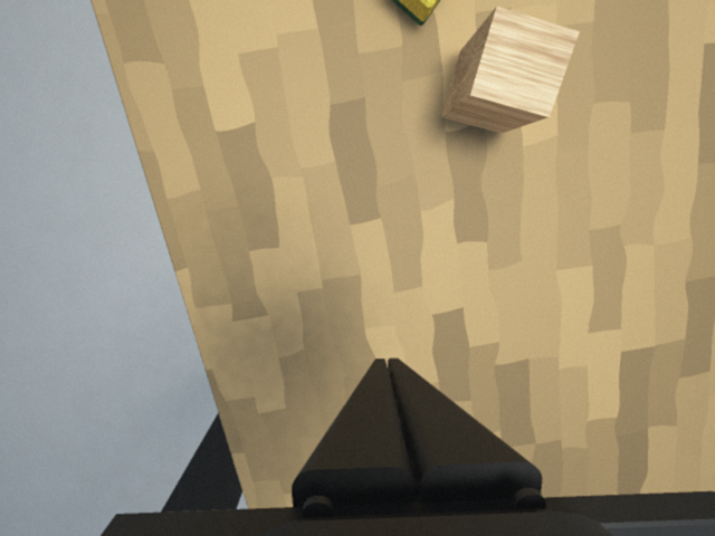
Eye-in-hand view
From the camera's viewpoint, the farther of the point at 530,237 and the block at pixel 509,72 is the point at 530,237.
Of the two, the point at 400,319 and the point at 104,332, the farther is the point at 104,332.
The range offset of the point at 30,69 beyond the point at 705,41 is 801mm.
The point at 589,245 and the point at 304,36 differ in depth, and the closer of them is the point at 304,36.
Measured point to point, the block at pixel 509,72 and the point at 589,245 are 175mm apart.
